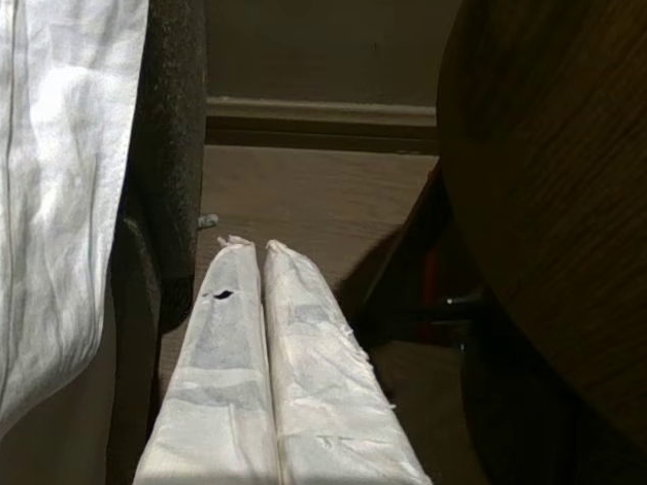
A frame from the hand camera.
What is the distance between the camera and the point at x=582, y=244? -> About 0.261 m.
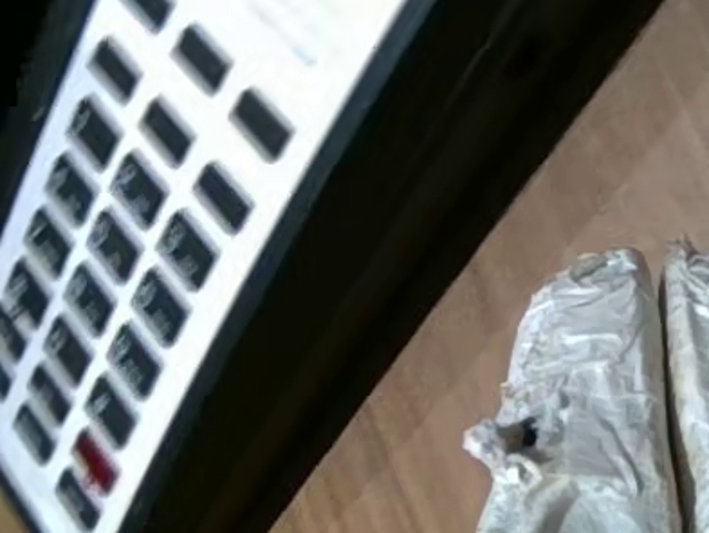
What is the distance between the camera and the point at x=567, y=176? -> About 0.241 m.
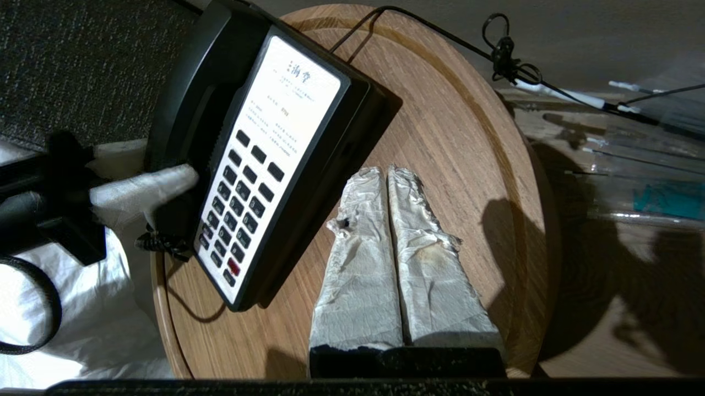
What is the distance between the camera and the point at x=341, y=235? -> About 0.091 m.
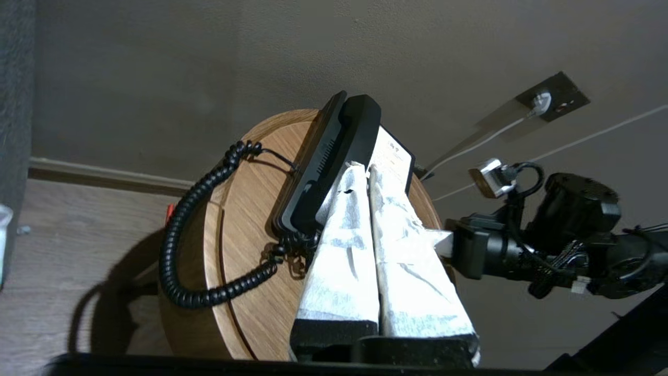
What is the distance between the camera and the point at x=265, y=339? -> About 0.313 m.
